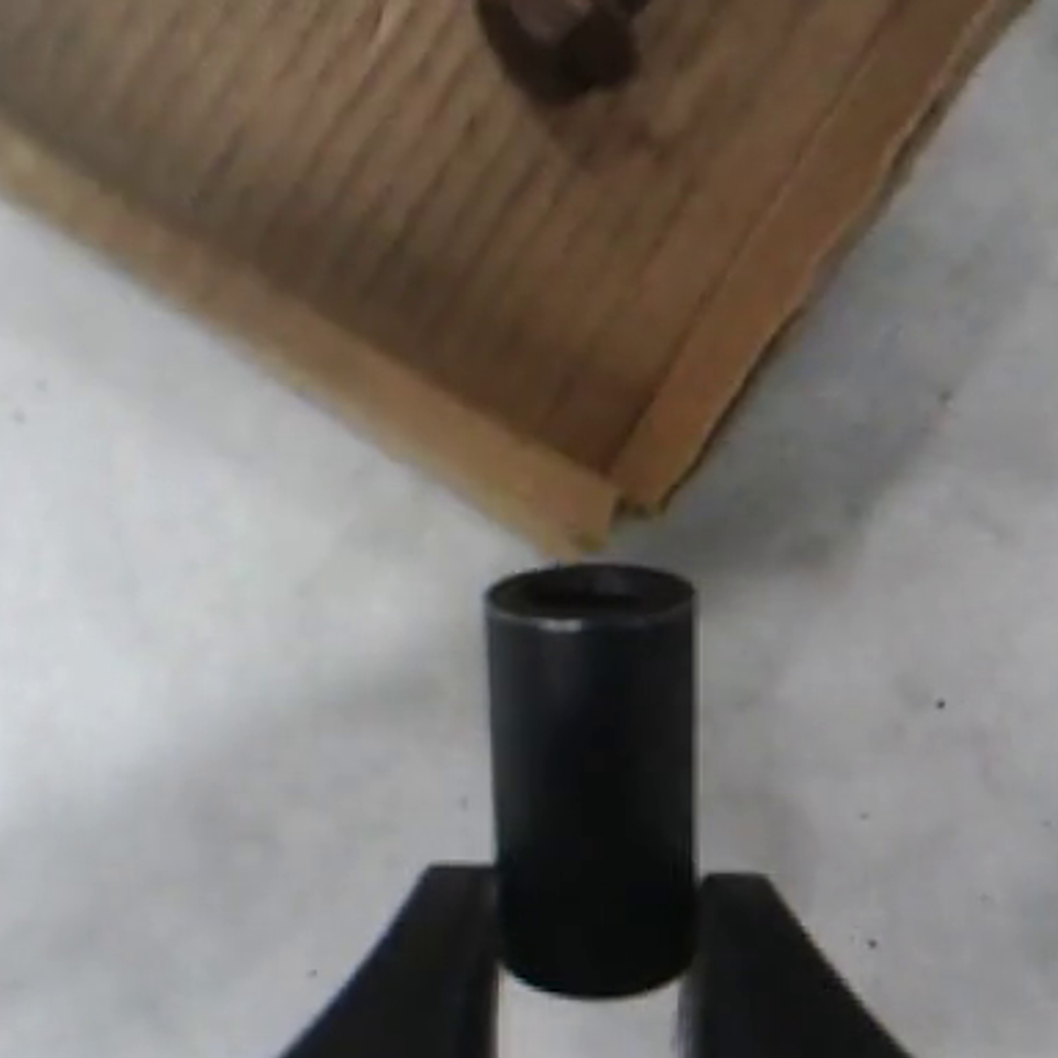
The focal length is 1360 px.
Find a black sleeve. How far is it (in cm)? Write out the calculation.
Pixel: (588, 745)
Edge pixels: (589, 566), (589, 998)
Span in pixels = 998 - 566 = 432 px
True span: about 3.7 cm
Distance = focal length * true span / span in pixels = 1360 * 3.7 / 432 = 11.6 cm
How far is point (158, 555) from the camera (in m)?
0.16
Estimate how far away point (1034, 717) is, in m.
0.17
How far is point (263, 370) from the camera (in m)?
0.16
